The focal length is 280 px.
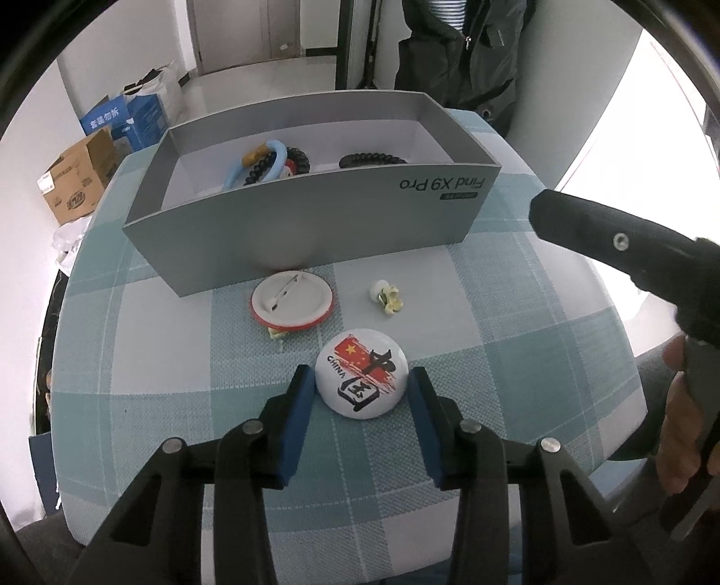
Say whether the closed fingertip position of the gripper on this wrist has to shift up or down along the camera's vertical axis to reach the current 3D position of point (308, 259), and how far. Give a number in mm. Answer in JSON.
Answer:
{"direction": "up", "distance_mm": 60}

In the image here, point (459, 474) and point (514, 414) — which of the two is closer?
point (459, 474)

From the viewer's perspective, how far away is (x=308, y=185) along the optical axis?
10.1 cm

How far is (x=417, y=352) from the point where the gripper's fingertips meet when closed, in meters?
0.03

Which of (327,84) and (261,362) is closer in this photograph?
(261,362)

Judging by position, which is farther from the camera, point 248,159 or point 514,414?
point 248,159

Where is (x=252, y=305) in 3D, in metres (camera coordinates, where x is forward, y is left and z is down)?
(0.128, 0.052, -0.001)

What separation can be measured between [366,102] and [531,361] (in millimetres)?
196

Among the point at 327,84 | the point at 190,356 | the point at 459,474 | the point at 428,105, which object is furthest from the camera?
the point at 327,84

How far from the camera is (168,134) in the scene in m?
0.12

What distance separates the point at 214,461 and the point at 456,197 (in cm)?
15.1

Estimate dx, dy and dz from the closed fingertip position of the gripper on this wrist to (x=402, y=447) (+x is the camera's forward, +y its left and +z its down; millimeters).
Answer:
(-17, -20, 29)

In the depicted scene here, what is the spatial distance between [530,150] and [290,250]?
16.68 inches

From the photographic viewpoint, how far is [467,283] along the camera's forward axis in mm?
155

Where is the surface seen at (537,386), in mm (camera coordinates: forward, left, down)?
(128, -100, 45)

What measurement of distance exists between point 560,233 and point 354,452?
0.392 feet

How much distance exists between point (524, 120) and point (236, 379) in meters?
0.50

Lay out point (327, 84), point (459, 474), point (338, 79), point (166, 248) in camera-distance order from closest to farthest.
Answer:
point (459, 474)
point (166, 248)
point (338, 79)
point (327, 84)

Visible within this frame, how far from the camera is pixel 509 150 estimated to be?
0.23 metres

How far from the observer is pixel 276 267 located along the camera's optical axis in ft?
0.47

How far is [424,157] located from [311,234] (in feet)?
0.38

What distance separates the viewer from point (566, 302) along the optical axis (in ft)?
0.51

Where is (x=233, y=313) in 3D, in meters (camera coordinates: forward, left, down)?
(0.137, 0.067, 0.003)

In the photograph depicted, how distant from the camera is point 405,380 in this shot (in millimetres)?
121

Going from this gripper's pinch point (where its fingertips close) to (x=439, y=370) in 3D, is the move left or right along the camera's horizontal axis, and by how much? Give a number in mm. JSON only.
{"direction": "right", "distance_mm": 40}

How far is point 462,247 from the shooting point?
0.546 ft

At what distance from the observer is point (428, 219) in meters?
0.14
